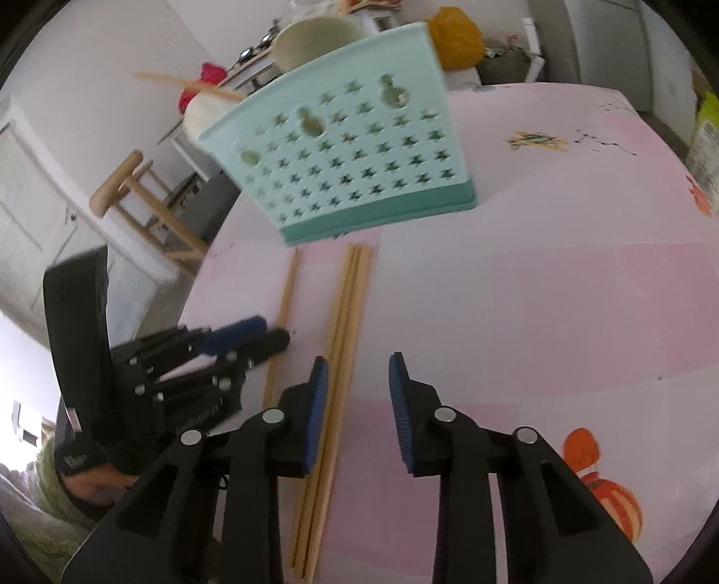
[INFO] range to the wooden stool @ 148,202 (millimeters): 451
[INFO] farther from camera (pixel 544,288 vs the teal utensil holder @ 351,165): teal utensil holder @ 351,165
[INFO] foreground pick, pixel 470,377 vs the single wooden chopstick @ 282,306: pixel 470,377
